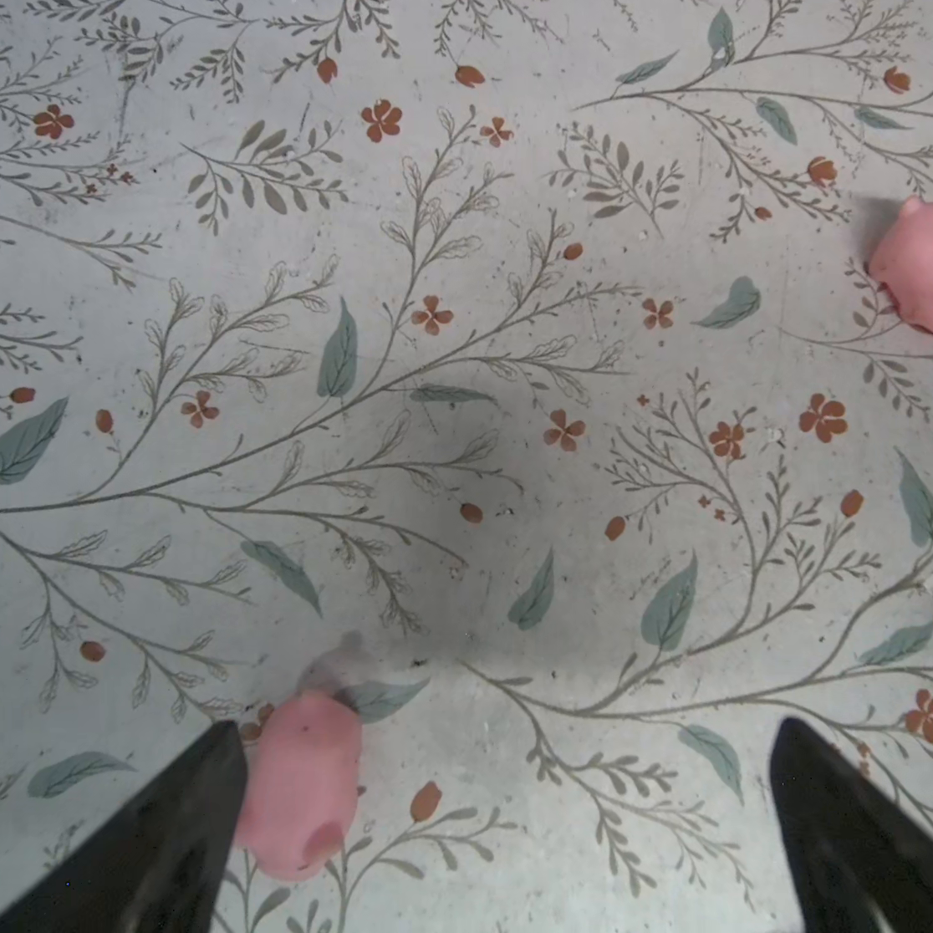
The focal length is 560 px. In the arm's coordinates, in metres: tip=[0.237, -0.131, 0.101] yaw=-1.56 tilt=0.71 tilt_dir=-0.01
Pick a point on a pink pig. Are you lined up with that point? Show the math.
Pink pig: at (298, 785)
Spot straight below the gripper: (496, 671)
Offset right in the image ≈ -0.055 m
Offset up in the image ≈ -0.022 m
Image right, in the arm's axes = (cos(yaw), sin(yaw)) = (cos(-1.56), sin(-1.56)) = (0.011, -1.000)
Image up, in the arm's axes = (-sin(yaw), cos(yaw)) = (1.000, 0.011)
Move = offset right * image right + offset up * image up = -0.055 * (0.011, -1.000) + (-0.022) * (1.000, 0.011) = (-0.023, 0.055) m
New position = tip + move = (0.237, -0.131) + (-0.023, 0.055) = (0.214, -0.076) m
Length of the move = sqrt((-0.023)^2 + 0.055^2) = 0.060 m
Lined up (within 0.02 m)? 0.060 >= 0.02, so no
